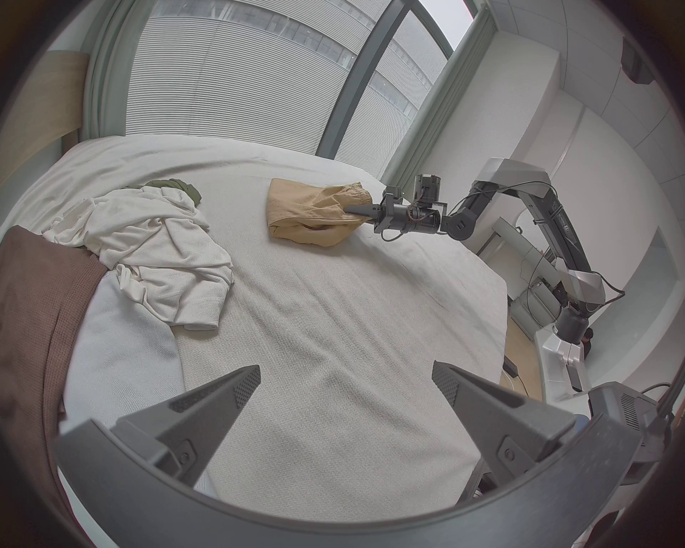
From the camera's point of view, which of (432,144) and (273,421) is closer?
(273,421)

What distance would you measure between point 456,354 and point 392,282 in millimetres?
183

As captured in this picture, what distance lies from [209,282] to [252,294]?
0.177ft

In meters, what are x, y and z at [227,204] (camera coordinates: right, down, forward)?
(-0.230, -0.140, 0.319)

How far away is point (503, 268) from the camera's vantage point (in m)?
1.93

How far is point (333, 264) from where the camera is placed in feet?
1.06

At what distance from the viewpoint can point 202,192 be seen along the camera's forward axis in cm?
31.1

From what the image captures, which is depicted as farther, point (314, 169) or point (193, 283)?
point (314, 169)

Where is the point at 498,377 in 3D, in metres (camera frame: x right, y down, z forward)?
(0.325, 0.216, 0.279)

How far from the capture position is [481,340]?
34.5 cm

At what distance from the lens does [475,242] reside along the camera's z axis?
2.09 meters

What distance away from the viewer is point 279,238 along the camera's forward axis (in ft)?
1.03

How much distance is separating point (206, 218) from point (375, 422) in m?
0.38

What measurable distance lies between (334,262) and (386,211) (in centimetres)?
14.7

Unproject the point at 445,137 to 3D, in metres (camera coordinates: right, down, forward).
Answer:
(1.086, -1.443, 1.512)

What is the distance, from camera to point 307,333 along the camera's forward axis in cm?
21.1

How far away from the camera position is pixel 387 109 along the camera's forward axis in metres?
1.20

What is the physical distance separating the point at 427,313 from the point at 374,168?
1707 millimetres

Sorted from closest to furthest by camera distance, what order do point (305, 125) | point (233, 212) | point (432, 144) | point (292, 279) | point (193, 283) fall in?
point (193, 283) → point (292, 279) → point (233, 212) → point (305, 125) → point (432, 144)

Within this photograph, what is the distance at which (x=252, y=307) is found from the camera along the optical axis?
20.3 centimetres

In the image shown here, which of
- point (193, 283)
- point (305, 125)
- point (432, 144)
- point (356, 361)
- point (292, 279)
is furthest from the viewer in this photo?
point (432, 144)

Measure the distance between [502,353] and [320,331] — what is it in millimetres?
463
